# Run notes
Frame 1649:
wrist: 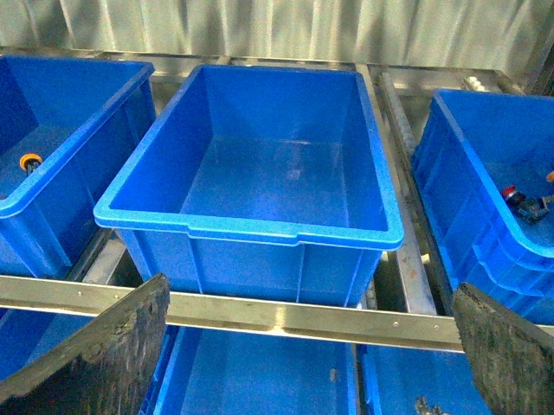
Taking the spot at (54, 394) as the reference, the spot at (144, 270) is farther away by 40.8 cm.
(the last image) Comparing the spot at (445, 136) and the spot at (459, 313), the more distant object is the spot at (445, 136).
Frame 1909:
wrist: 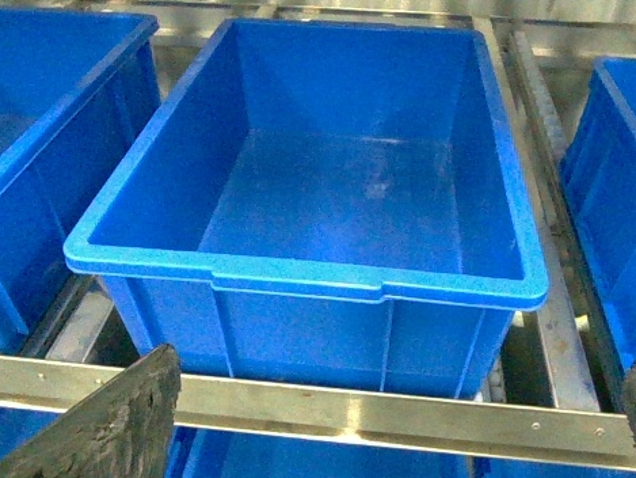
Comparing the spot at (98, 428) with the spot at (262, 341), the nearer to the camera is the spot at (98, 428).
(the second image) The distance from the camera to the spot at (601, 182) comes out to 58.2 cm.
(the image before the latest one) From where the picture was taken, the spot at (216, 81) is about 77.7 cm away.
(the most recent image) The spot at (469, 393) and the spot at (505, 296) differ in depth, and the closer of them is the spot at (505, 296).
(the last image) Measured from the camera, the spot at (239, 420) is 47.9 cm away.
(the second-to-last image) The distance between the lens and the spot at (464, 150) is 50.6 cm.
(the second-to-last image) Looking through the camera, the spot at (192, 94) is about 66.7 cm away.
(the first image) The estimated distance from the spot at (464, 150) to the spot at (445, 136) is 9.4 cm.
